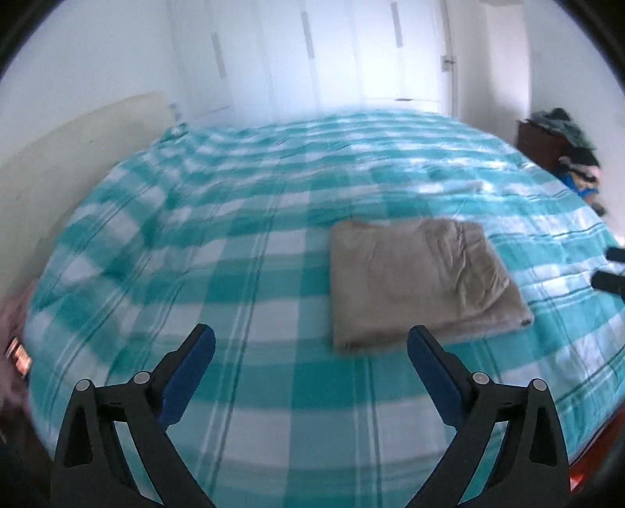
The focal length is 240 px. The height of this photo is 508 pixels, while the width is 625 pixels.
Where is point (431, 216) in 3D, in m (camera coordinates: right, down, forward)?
(0.248, -0.087, 0.440)

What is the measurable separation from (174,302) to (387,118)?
131.5 cm

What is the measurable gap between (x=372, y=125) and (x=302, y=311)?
104.1 centimetres

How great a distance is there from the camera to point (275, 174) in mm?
708

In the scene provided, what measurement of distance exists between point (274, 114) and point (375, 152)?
1532 mm

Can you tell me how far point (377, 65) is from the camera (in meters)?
1.49

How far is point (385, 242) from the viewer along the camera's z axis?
0.40m

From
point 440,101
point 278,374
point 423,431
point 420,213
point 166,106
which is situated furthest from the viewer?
point 440,101

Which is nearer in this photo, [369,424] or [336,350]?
[369,424]

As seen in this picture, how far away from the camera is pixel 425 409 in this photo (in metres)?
0.20

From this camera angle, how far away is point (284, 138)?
3.422 ft

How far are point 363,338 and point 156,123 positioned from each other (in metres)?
1.50

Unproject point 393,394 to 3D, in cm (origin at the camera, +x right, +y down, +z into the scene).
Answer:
(9.3, 14.8, 22.3)

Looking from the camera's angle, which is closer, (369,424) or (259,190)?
(369,424)

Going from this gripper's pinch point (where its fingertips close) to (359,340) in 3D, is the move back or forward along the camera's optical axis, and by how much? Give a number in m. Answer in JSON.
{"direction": "forward", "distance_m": 0.137}

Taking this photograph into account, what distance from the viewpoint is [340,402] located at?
0.23m

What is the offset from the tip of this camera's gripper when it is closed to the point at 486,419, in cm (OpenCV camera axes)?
(5.1, 1.1, -8.8)

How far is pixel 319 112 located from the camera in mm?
1831

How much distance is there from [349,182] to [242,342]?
1.533 feet

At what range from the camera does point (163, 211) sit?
0.62 m

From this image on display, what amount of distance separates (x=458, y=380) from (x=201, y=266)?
46.4 centimetres

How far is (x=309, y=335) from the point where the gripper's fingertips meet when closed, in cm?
18.8

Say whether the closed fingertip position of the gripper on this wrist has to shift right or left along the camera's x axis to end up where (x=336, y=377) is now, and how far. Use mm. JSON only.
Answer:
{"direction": "right", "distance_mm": 33}

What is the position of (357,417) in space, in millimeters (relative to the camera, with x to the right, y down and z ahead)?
(52, 167, 213)

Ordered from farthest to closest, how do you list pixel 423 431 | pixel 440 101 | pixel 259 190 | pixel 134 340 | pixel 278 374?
pixel 440 101
pixel 259 190
pixel 134 340
pixel 278 374
pixel 423 431

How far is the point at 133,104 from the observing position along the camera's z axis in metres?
0.84

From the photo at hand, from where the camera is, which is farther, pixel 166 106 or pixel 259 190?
pixel 166 106
